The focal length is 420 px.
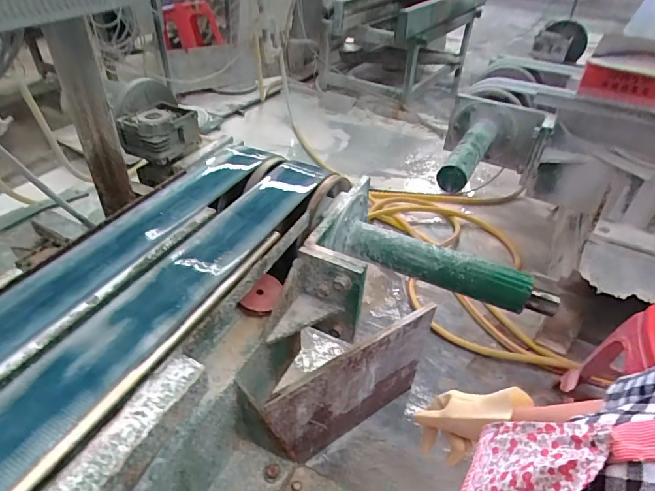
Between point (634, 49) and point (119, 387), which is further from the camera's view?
point (634, 49)

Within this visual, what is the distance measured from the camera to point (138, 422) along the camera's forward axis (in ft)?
1.651

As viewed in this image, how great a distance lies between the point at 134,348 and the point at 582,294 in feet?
4.867

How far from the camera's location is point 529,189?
161.4 cm

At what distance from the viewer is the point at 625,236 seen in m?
1.452

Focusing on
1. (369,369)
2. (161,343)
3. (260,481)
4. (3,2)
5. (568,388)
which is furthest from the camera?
(568,388)

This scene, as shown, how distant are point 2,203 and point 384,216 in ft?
6.028

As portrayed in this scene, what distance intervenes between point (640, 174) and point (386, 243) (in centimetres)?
99.2

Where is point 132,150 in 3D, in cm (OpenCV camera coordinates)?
(-46.1, -22.5, 99.4)

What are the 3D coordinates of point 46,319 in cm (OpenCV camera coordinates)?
(-41.4, 10.9, 61.5)

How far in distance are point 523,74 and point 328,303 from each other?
1.340 metres

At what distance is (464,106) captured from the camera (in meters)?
1.525

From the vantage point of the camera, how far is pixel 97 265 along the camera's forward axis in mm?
709

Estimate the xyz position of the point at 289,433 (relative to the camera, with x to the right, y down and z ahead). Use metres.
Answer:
(-0.094, 0.465, 1.044)

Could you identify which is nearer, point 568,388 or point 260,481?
point 260,481

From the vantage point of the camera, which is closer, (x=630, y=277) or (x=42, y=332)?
(x=42, y=332)

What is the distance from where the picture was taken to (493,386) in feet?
4.899

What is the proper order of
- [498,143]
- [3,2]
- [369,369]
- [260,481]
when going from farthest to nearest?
[498,143]
[369,369]
[260,481]
[3,2]

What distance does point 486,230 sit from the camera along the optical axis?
2212mm

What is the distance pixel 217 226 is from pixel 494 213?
192.4 cm

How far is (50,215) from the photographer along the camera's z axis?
3.428ft

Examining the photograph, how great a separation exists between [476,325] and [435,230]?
27.02 inches

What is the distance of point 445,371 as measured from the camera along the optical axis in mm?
1500
